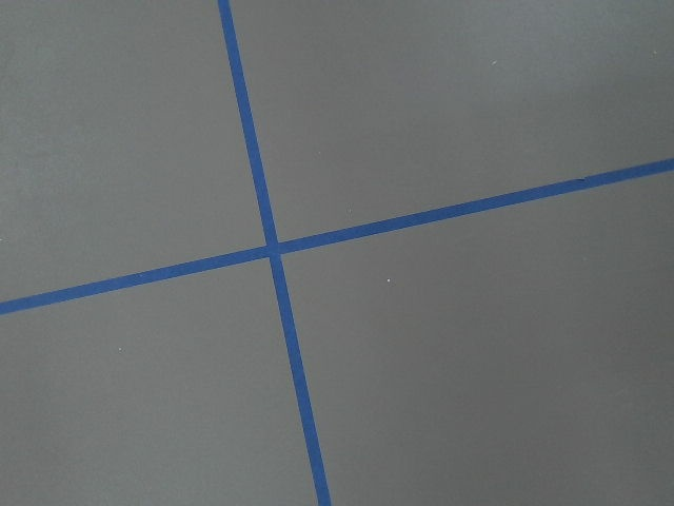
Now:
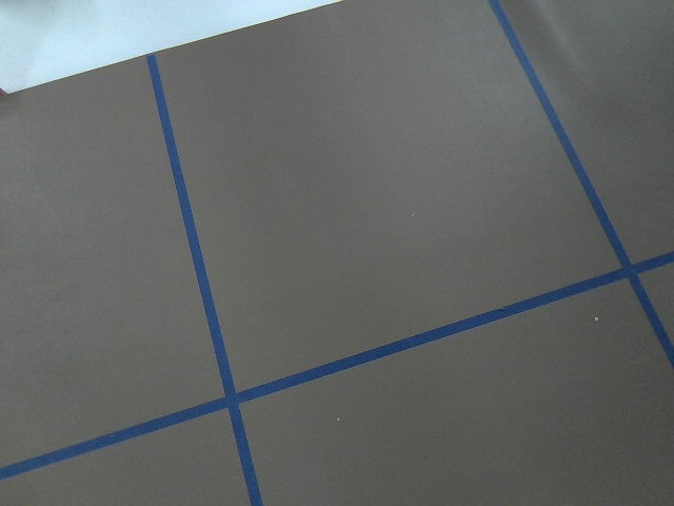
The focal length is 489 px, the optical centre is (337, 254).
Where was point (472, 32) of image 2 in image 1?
out of view
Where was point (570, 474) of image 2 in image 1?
[632, 360]
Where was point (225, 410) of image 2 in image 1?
[266, 260]
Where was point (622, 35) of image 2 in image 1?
out of view
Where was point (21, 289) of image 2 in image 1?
[40, 107]
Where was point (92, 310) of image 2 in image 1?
[120, 138]
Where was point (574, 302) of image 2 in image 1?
[667, 179]
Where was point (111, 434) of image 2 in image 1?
[140, 273]
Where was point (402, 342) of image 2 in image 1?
[468, 205]
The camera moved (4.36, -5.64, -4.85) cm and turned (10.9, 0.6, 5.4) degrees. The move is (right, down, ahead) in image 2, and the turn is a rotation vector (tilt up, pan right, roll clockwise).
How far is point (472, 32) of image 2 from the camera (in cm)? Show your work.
Same point in image 1: out of view, so can't triangulate
Depth by eye ≈ 56.4 cm
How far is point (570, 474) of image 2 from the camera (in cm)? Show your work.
Same point in image 1: (632, 360)
Lens distortion: small
Without the rotation = (632, 360) rotated by (-10.9, -0.6, -5.4) degrees = (655, 431)
Parallax in x = 655 - 570 = 85 px
Pixels from centre = 655 - 337 = 318 px
Depth = (focal length * move right - pixels from centre * move ahead) / parallax = (489 * 4.36 - 318 * (-4.85)) / 85 = (2132.04 - (-1542.3)) / 85 = 3674.34 / 85 = 43.2 cm
